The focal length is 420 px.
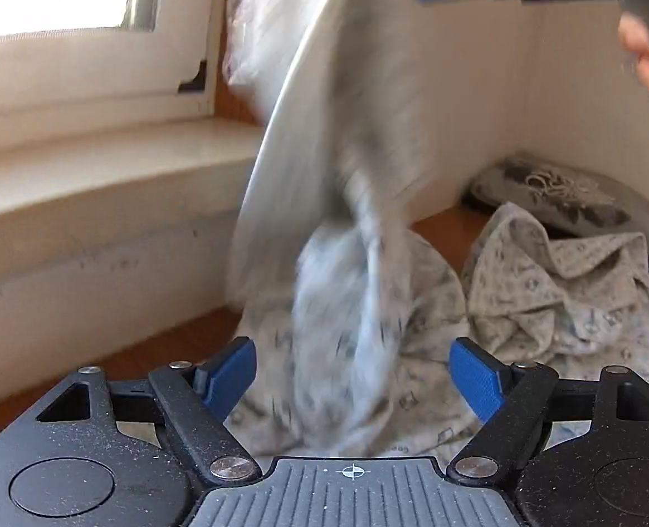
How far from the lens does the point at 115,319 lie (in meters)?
0.235

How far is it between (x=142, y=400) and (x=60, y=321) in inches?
6.40

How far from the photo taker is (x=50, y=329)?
197 millimetres

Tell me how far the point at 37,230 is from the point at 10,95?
133 millimetres

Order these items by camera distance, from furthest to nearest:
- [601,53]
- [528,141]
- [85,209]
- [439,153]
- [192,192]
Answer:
[528,141]
[601,53]
[439,153]
[192,192]
[85,209]

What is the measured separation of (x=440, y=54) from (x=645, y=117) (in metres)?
0.503

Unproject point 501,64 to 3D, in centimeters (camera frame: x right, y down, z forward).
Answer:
(26.1, -29.5, 52.4)

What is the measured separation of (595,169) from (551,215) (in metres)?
0.300

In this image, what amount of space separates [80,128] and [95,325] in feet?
0.453

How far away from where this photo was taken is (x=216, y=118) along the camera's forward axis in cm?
31.7

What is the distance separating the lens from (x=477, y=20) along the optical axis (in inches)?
16.85

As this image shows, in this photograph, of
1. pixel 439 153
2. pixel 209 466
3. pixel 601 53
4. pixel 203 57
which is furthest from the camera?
pixel 601 53

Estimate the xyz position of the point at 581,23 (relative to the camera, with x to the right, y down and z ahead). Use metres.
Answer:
(0.487, -0.455, 0.575)

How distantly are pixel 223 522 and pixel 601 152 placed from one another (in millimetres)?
847

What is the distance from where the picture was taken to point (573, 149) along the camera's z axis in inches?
26.77

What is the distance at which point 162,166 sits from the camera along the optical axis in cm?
20.2

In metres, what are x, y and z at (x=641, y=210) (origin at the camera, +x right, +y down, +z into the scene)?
(0.525, -0.081, 0.534)

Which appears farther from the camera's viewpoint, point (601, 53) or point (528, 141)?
point (528, 141)

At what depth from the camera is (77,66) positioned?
22.4cm

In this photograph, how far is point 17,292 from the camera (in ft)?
0.577

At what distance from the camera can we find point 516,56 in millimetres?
558

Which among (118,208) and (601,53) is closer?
(118,208)
